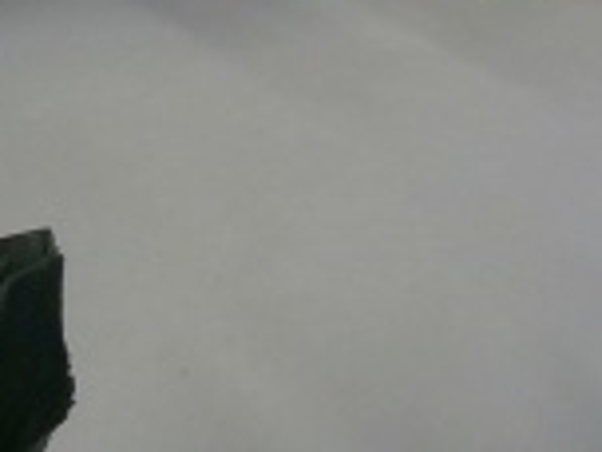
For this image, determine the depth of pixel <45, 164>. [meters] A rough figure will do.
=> Around 0.28 meters.
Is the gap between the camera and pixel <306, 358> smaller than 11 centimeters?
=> No
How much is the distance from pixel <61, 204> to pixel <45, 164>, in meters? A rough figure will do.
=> ~0.02 meters
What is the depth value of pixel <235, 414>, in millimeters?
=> Somewhere near 204 millimeters.
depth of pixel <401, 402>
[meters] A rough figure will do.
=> 0.20 meters from the camera.
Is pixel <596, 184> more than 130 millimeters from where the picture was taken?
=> Yes
